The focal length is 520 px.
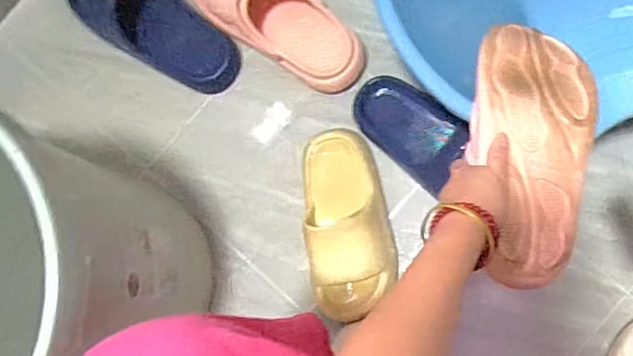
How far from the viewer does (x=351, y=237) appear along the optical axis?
2.150 feet

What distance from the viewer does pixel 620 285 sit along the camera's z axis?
0.625 m

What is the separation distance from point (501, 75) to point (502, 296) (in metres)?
0.305

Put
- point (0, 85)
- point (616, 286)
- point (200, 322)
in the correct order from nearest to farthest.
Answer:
point (200, 322), point (616, 286), point (0, 85)

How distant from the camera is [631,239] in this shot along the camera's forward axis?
624 millimetres

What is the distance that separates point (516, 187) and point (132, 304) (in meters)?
0.393

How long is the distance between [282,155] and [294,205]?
77 millimetres

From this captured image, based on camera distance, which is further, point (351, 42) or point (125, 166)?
point (125, 166)

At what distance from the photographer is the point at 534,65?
1.598ft

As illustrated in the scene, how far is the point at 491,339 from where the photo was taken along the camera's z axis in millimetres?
633

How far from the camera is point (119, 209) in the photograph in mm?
573

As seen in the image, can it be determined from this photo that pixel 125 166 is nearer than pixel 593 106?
No

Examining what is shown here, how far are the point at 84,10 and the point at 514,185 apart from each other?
69.7 cm

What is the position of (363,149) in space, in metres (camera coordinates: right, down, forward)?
(0.070, -0.038, 0.733)

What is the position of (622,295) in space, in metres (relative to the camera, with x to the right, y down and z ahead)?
(0.408, 0.156, 0.622)

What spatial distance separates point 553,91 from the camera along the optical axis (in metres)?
0.475

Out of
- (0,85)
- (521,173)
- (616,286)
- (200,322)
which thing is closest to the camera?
(200,322)

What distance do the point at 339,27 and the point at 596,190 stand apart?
413 mm

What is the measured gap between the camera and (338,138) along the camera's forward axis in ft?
2.405

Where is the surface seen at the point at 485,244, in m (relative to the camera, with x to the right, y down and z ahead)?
(0.130, 0.051, 0.381)

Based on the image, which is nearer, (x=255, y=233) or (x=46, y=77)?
(x=255, y=233)

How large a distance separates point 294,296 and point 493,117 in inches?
16.23

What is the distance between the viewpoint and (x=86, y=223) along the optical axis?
0.488 m
